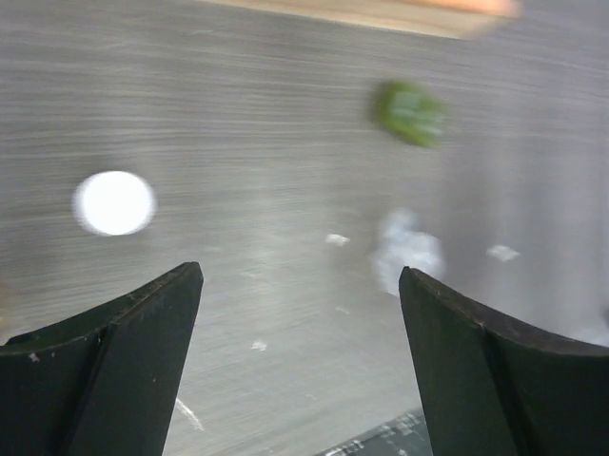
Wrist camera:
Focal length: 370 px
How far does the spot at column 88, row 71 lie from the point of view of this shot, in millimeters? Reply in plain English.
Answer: The range from the camera to the spot at column 88, row 71 is 218 millimeters.
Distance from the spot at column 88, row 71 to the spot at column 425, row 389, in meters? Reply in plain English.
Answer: The real-world distance between the spot at column 425, row 389 and the spot at column 88, row 71 is approximately 0.242 meters.
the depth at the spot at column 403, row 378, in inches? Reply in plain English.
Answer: The distance between the lens and the spot at column 403, row 378 is 14.6 inches.
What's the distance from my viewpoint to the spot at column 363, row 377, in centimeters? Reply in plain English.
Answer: From the lens, the spot at column 363, row 377 is about 34.5 centimeters away.
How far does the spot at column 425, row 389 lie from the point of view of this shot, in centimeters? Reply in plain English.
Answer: Seen from the camera, the spot at column 425, row 389 lies at a depth of 11.9 centimeters.
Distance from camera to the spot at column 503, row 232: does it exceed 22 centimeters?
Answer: Yes.
